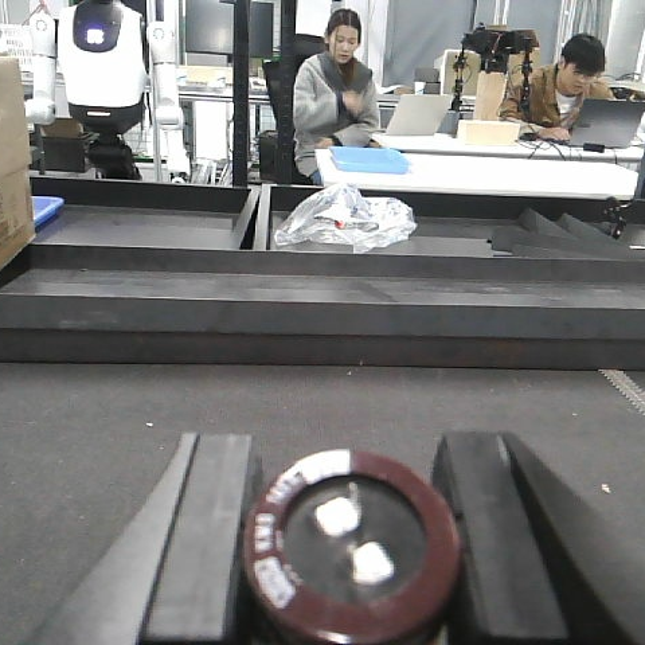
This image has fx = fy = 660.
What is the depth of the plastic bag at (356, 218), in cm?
140.1
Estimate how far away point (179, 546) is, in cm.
8.7
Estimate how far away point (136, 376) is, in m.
0.687
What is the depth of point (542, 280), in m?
1.001
